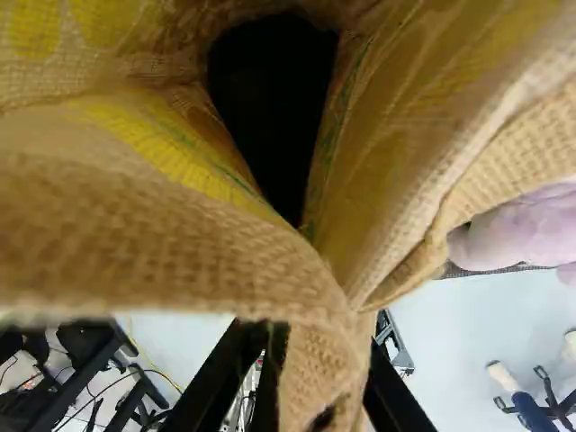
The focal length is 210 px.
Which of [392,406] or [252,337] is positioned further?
[252,337]

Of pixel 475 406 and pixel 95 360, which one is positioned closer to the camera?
pixel 95 360

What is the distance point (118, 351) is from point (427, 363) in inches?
85.63

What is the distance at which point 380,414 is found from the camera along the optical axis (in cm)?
8.9

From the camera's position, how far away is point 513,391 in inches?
51.36

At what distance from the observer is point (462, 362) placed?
134.1cm

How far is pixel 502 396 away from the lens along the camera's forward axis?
4.815ft

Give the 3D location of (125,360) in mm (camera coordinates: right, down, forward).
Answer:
(-1313, 1027, 1616)

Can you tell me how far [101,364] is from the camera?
1.300 meters

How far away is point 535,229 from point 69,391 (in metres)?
1.979

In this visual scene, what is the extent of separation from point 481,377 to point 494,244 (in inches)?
69.41

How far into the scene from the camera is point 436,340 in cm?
128.5

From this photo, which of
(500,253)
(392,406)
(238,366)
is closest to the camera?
(392,406)

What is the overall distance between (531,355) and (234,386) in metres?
2.035

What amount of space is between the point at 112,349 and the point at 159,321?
34.8cm

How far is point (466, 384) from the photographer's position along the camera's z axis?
4.656 feet

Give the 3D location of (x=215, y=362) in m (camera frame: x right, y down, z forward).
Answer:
(-0.038, 0.063, 0.099)

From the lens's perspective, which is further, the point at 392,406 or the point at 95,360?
the point at 95,360

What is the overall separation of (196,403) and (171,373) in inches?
83.04

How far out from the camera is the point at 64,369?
175.2cm

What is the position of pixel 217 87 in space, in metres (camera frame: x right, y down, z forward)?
(-0.069, -0.119, 0.185)

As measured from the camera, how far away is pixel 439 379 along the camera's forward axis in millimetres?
1414

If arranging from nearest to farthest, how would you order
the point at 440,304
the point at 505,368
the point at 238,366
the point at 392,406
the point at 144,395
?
the point at 392,406
the point at 238,366
the point at 440,304
the point at 505,368
the point at 144,395
